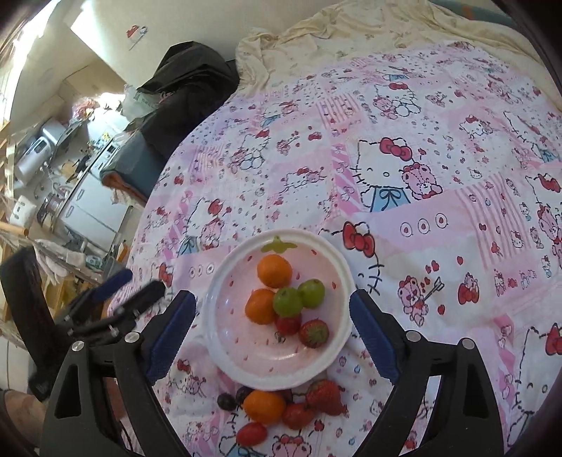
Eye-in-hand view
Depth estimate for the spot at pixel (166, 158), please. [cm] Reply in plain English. The spot at pixel (166, 158) is at a depth of 57.5cm.
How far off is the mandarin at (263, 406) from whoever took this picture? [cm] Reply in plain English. Relative to the camera, the mandarin at (263, 406) sits at a depth of 16.7cm.
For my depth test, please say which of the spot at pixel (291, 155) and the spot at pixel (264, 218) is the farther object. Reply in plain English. Between the spot at pixel (291, 155) and the spot at pixel (264, 218), the greater distance from the camera belongs to the spot at pixel (291, 155).
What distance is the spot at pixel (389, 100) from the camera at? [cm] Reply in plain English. The z-distance from the camera to the spot at pixel (389, 100) is 31.3cm.
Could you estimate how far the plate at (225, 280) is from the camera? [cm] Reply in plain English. The distance from the camera to the plate at (225, 280) is 29.9cm.
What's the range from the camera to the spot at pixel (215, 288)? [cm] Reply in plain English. Relative to the camera, the spot at pixel (215, 288) sits at a depth of 29.4cm.
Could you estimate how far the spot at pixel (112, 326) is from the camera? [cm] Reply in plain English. The camera's distance to the spot at pixel (112, 326) comes out to 11.3cm.
